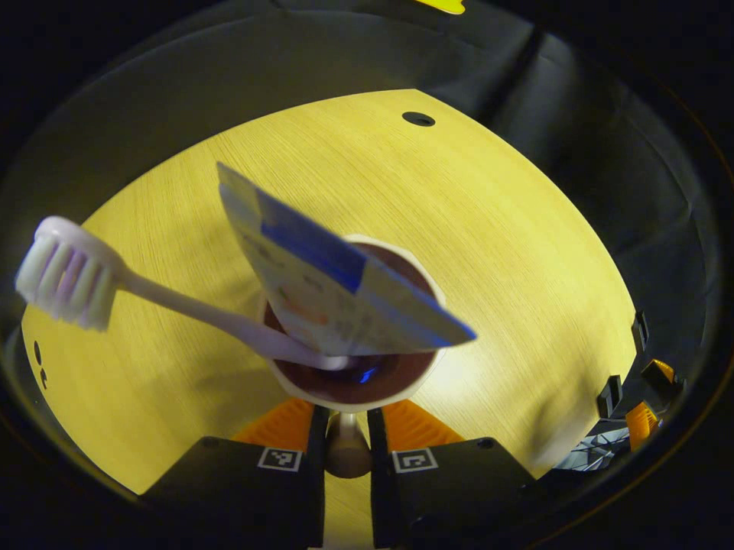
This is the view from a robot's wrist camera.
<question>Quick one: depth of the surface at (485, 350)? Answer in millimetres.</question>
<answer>I'd say 197 millimetres.</answer>
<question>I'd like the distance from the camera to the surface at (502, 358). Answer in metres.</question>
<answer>About 0.196 metres from the camera.</answer>
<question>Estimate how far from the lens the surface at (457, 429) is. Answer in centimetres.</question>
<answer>That's 16.6 centimetres.</answer>
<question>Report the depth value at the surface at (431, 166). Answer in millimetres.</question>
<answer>It's 278 millimetres away.</answer>
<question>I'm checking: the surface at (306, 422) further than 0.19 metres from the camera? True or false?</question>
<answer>false</answer>
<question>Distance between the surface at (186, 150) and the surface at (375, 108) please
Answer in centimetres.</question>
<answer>It's about 31.5 centimetres.</answer>
